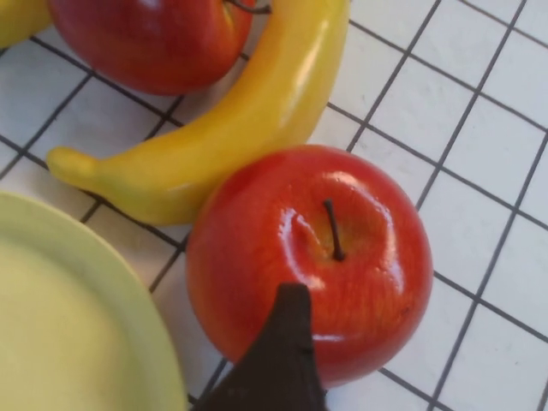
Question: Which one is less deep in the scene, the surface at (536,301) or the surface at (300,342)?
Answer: the surface at (300,342)

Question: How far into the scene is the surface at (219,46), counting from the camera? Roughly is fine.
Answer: 20 centimetres

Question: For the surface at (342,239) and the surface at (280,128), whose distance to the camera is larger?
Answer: the surface at (280,128)

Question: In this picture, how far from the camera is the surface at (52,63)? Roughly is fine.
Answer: 24 centimetres

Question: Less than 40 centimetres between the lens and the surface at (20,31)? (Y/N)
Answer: Y

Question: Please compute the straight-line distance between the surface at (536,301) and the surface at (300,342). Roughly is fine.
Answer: 17 centimetres

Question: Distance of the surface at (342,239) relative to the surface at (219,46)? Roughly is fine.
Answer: 9 centimetres

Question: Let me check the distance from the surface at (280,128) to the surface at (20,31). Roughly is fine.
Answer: 12 centimetres

